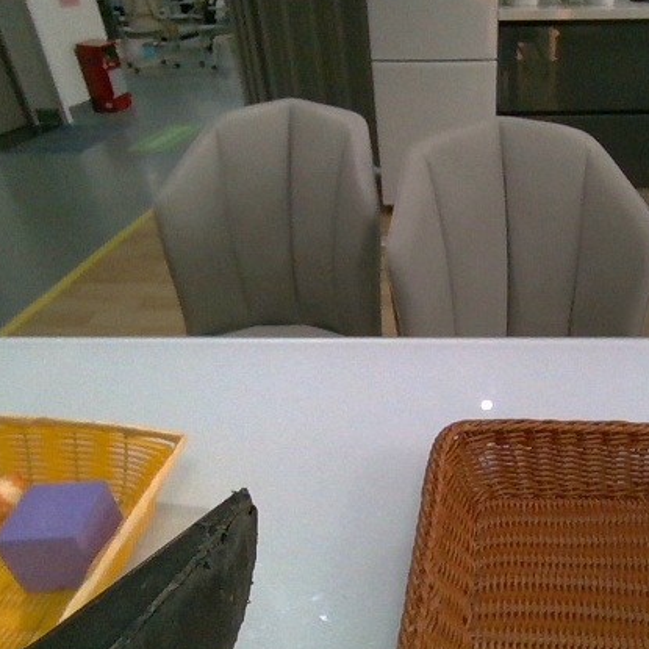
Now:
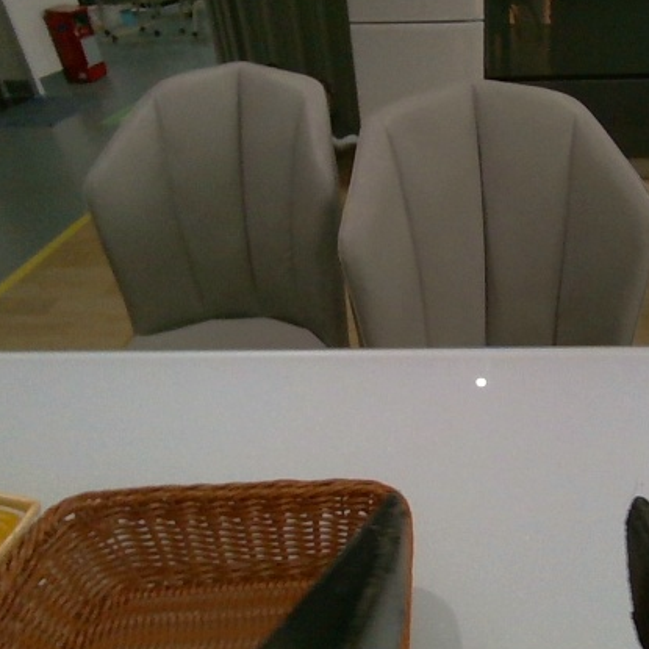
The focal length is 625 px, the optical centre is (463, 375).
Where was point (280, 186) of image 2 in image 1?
[326, 207]
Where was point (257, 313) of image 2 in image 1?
[297, 320]
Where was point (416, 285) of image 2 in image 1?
[448, 293]
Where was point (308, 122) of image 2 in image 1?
[354, 151]
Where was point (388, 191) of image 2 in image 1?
[426, 211]
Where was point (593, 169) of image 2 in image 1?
[603, 194]
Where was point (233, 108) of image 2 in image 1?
[287, 138]
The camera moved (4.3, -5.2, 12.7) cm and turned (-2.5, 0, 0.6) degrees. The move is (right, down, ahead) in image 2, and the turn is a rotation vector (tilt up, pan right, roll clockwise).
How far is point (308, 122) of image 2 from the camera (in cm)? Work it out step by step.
Same point in image 1: (354, 151)
Lens distortion: small
Corrected for the turn = (354, 151) rotated by (2.5, 0, -0.6) degrees = (350, 121)
Disparity in x = 350 - 308 = 42 px
Pixels from centre = 350 - 463 = -113 px
Depth = (focal length * move right - pixels from centre * move ahead) / disparity = (625 * 4.3 - (-113) * 12.7) / 42 = (2687.5 - (-1435.1)) / 42 = 4122.6 / 42 = 98.2 cm
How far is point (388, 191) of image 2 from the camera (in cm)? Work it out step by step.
Same point in image 1: (426, 211)
Lens distortion: small
Corrected for the turn = (426, 211) rotated by (2.5, 0, -0.6) degrees = (424, 182)
Disparity in x = 424 - 388 = 36 px
Pixels from centre = 424 - 463 = -39 px
Depth = (focal length * move right - pixels from centre * move ahead) / disparity = (625 * 4.3 - (-39) * 12.7) / 36 = (2687.5 - (-495.3)) / 36 = 3182.8 / 36 = 88.4 cm
